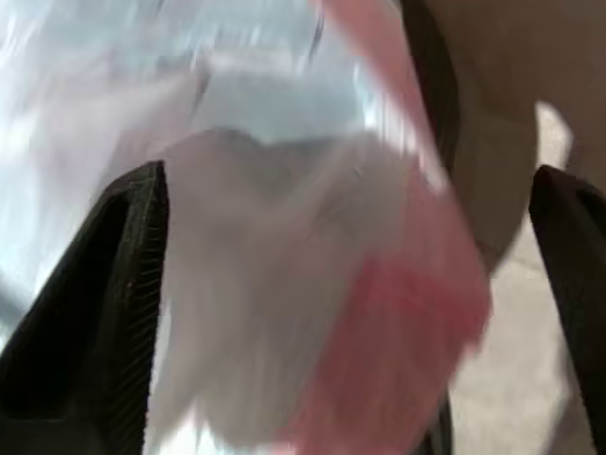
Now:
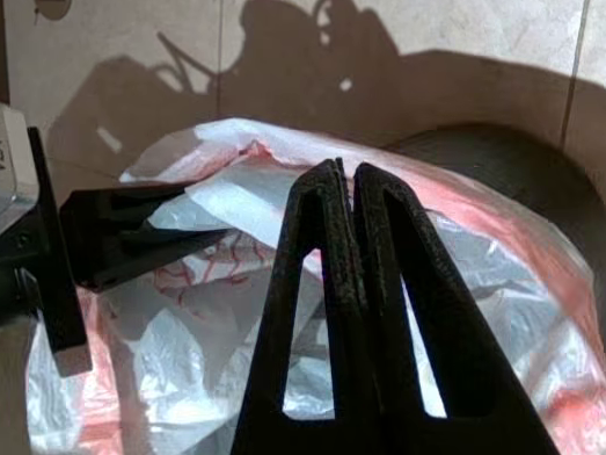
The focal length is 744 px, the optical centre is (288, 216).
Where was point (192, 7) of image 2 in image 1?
out of view
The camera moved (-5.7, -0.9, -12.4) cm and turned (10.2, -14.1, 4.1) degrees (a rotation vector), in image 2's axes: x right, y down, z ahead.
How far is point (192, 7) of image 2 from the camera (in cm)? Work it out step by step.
In image 1: out of view, so can't triangulate
Depth ~ 67.7 cm
